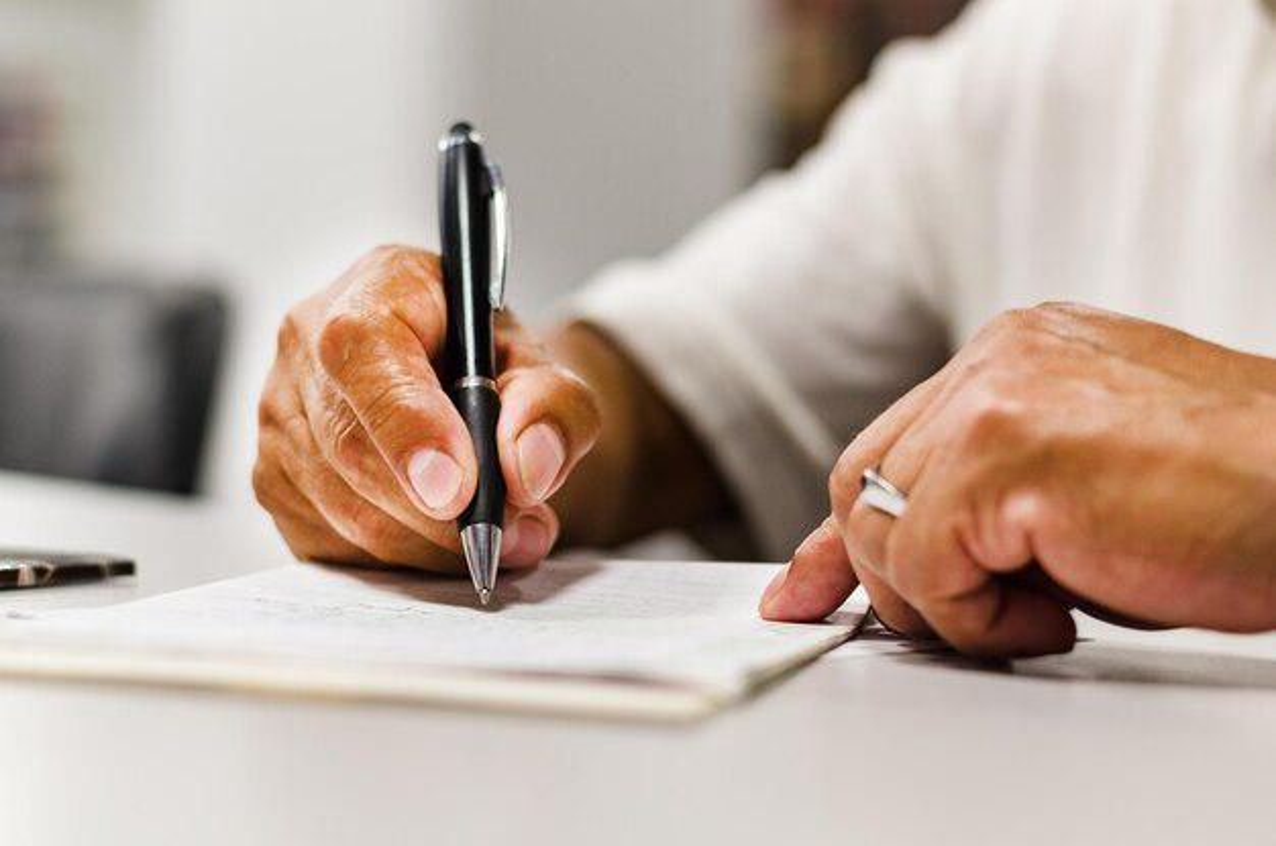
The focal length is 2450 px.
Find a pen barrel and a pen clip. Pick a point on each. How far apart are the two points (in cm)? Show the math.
Pen barrel: at (467, 257), depth ≈ 67.1 cm
Pen clip: at (498, 235), depth ≈ 67.9 cm
Difference across the image ≈ 1.0 cm
Depth difference = 67.9 − 67.1 = 0.8 cm
Distance = √(difference across the image² + depth difference²) = √(1.0² + 0.8²) = 1.3 cm
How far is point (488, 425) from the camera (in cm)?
61.5
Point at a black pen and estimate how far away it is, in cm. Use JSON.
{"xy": [475, 327], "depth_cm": 65.0}
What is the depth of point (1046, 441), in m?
0.53
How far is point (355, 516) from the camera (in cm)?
65.5
